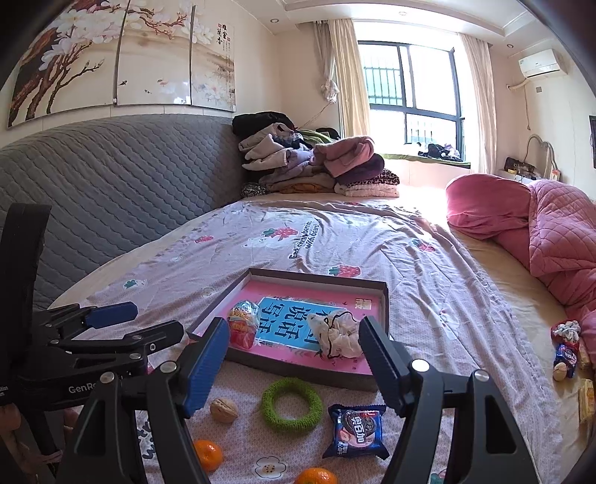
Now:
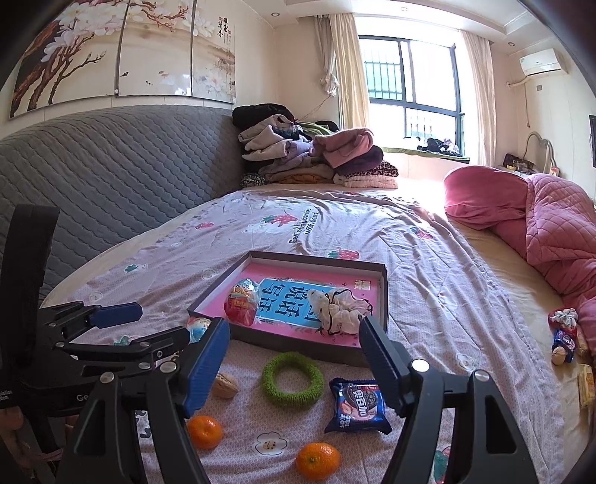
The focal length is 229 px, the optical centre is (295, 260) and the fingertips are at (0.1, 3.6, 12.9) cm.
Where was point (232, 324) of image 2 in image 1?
[231, 348]
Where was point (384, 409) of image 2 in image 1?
[381, 435]
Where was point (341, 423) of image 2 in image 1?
[339, 450]
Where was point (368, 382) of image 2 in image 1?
[366, 408]
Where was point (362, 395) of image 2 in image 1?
[360, 422]
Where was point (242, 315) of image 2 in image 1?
[241, 338]
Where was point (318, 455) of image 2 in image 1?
[315, 480]
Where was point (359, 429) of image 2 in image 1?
[357, 455]
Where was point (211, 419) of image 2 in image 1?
[211, 443]
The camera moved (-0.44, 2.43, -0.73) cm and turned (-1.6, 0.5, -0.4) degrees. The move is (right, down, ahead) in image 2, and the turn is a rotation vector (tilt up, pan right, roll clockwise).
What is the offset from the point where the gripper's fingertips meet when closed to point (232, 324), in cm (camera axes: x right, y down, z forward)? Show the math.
Match in image 1: (231, 348)
Lens distortion: too large to triangulate
Depth ~ 30.7 cm
Right of the camera ~ -8.9 cm
Down from the camera ~ 9.1 cm
Offset = (right, down, depth) - fingertips = (-8.9, 9.1, 30.7) - (0.1, 3.6, 12.9) = (-9.0, 5.5, 17.8) cm
Between the fingers? no
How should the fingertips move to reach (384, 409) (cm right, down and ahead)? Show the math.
Match in image 1: (381, 435)
Lens distortion: too large to triangulate
Depth ~ 18.5 cm
Right of the camera ~ 9.0 cm
Down from the camera ~ 15.2 cm
Offset = (right, down, depth) - fingertips = (9.0, 15.2, 18.5) - (0.1, 3.6, 12.9) = (8.9, 11.6, 5.6) cm
Between the fingers? no
